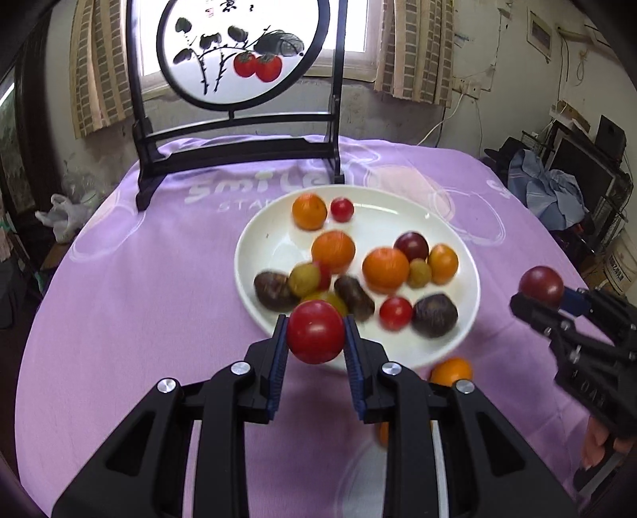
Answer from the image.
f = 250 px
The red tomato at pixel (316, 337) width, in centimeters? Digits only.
2.6
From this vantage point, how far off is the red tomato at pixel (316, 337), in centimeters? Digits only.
10.2
